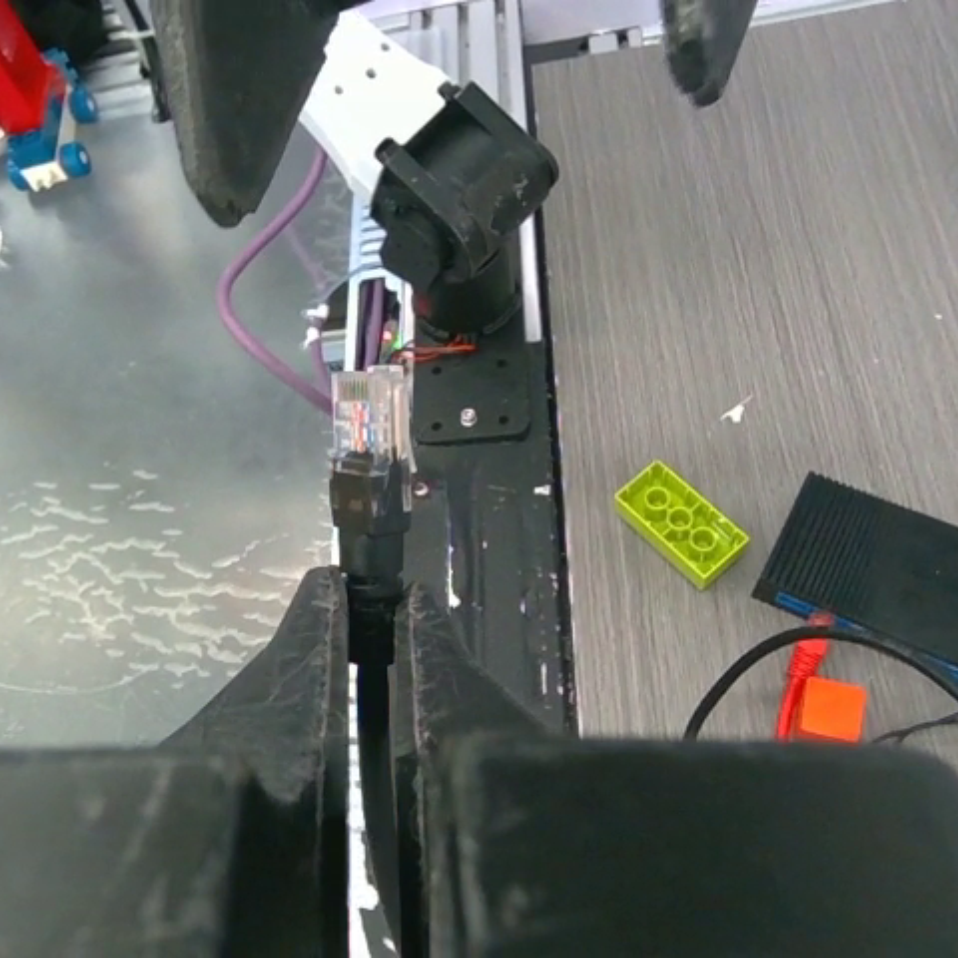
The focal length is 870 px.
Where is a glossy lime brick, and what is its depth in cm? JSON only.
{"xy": [681, 521], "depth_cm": 45.3}
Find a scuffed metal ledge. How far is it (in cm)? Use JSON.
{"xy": [100, 519], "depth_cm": 55.4}
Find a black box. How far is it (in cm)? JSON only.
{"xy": [939, 593], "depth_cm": 39.6}
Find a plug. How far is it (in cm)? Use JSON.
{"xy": [368, 416], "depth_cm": 12.7}
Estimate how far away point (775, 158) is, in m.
0.562
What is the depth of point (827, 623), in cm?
41.0
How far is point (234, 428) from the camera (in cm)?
56.1
